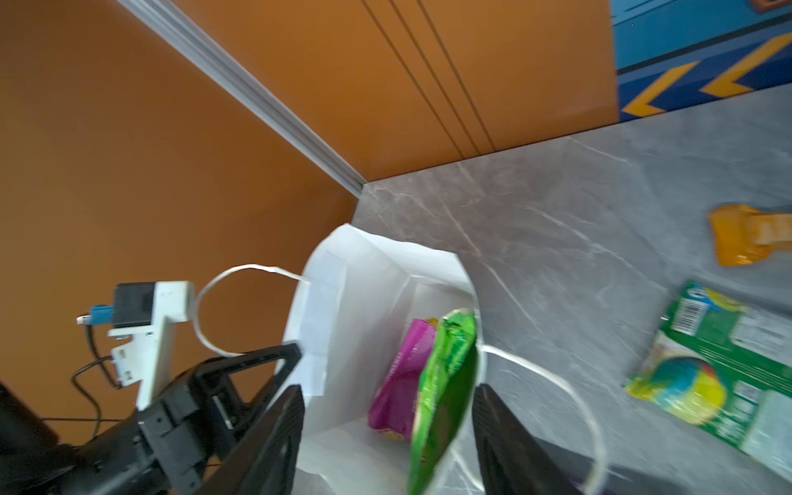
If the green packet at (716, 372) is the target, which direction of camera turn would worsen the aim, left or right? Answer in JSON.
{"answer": "left"}

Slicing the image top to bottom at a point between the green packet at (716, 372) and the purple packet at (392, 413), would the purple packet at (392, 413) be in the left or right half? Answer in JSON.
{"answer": "left"}

